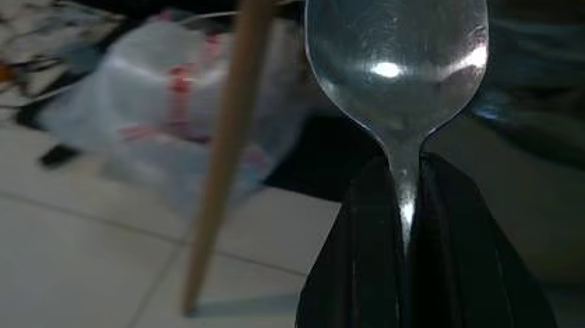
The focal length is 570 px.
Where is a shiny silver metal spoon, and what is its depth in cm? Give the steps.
Position in the image: (397, 9)
Edge pixels: (309, 59), (486, 59)
Span in the image = 486 − 309 = 177 px
Physical span ≈ 3.7 cm
Distance from the camera = focal length × physical span / span in the image = 570 × 3.7 / 177 = 11.9 cm
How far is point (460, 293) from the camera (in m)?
0.070
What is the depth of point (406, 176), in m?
0.092
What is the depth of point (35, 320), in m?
0.854
